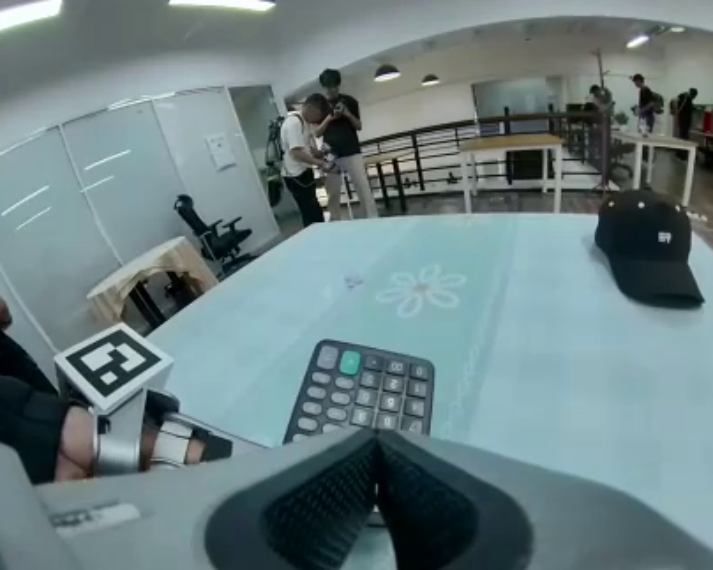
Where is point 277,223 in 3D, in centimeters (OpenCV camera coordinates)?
(-136.1, -106.9, 451.8)

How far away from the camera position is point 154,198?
2.661 m

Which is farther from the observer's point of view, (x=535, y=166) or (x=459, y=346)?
(x=535, y=166)

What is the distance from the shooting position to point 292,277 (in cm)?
63.4

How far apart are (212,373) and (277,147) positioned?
8.341 feet

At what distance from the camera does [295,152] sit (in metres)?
2.230

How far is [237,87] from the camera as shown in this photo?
10.900 feet

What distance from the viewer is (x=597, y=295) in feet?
0.998

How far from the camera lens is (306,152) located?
2.258m

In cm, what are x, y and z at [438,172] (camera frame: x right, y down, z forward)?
(140.2, -198.7, 433.4)

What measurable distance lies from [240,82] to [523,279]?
463.9 cm

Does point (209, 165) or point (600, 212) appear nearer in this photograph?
point (600, 212)

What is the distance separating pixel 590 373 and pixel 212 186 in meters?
3.994

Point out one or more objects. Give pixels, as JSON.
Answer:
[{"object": "calculator", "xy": [362, 387]}]

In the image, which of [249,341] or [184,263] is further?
[184,263]

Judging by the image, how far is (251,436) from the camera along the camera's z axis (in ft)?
0.901

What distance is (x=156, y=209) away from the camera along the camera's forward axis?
2691mm

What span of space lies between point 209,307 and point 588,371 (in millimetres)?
736
